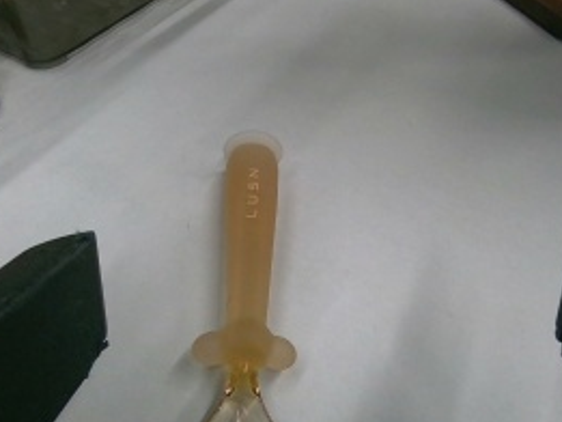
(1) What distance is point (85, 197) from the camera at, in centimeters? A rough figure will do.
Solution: Depth: 16 cm.
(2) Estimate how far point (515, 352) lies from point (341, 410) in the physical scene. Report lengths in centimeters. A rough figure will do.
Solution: They're about 6 cm apart.
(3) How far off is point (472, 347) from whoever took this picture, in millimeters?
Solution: The camera is 136 mm from point (472, 347).
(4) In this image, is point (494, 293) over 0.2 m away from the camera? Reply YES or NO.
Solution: NO.
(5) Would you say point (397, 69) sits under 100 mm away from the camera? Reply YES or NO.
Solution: NO.
